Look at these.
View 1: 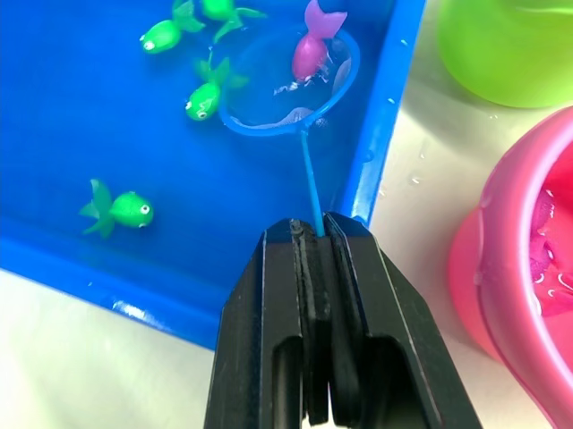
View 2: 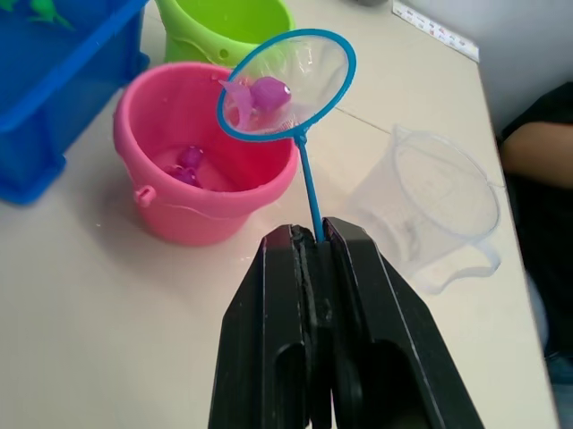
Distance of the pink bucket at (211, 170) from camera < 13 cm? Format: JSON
{"result": false}
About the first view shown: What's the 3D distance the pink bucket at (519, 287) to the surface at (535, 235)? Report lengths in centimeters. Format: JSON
{"result_cm": 9.5}
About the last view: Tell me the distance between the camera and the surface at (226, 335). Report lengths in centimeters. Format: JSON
{"result_cm": 6.0}
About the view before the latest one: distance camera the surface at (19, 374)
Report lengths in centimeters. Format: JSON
{"result_cm": 18.2}
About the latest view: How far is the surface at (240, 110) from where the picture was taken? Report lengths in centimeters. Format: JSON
{"result_cm": 19.4}
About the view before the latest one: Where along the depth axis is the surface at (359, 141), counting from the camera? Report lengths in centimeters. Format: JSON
{"result_cm": 11.1}
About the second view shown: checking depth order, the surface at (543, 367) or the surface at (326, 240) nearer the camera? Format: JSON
{"result": "surface at (326, 240)"}
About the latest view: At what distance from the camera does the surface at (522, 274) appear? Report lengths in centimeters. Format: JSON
{"result_cm": 37.6}
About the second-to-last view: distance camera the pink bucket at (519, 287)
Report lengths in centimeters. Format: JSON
{"result_cm": 9.0}
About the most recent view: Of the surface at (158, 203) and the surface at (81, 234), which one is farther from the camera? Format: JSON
{"result": "surface at (81, 234)"}
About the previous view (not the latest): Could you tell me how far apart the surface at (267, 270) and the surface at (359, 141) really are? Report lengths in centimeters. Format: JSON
{"result_cm": 6.1}
